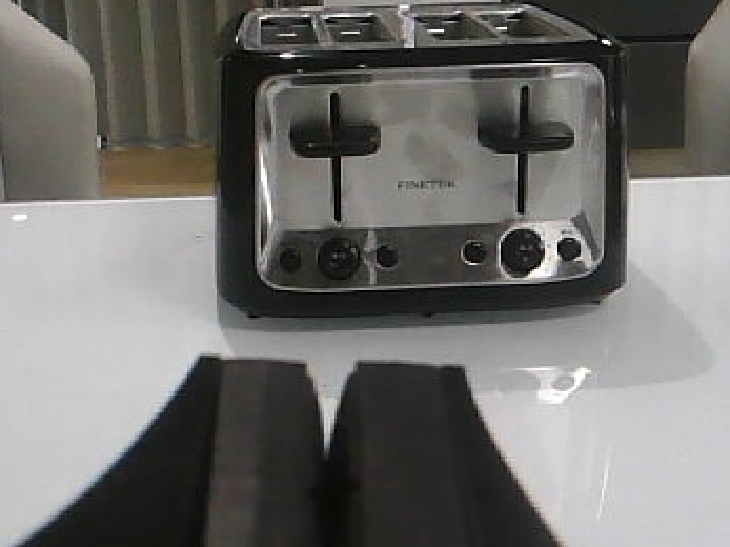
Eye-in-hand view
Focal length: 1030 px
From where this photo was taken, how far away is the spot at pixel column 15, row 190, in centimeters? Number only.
156.8

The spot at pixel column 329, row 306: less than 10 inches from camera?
no

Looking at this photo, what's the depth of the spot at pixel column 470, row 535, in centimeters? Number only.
8.6

